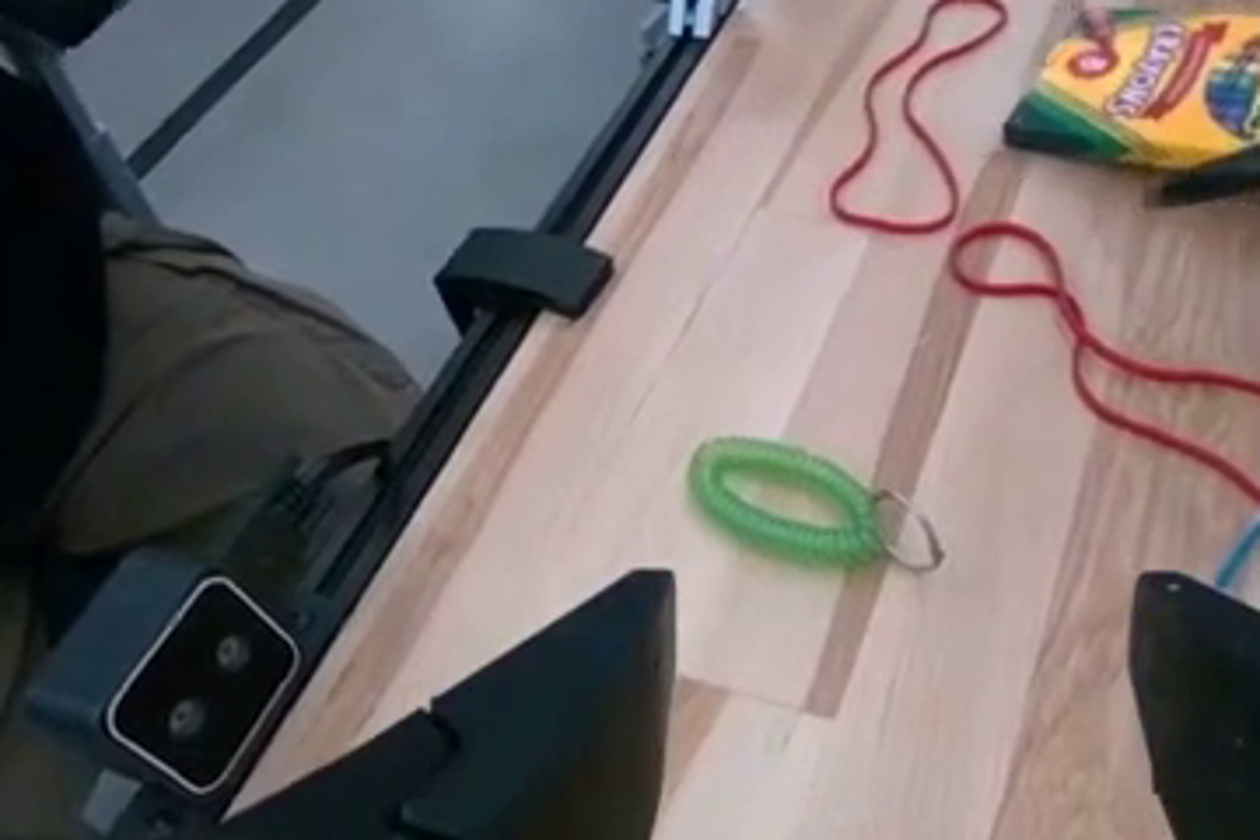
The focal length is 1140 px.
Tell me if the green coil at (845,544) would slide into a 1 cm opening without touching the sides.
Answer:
Nope.
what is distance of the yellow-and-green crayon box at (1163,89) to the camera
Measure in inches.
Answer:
15.4 in.
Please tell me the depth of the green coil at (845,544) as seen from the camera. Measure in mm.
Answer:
307 mm.
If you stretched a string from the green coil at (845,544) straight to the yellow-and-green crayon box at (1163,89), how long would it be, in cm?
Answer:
20.4 cm.
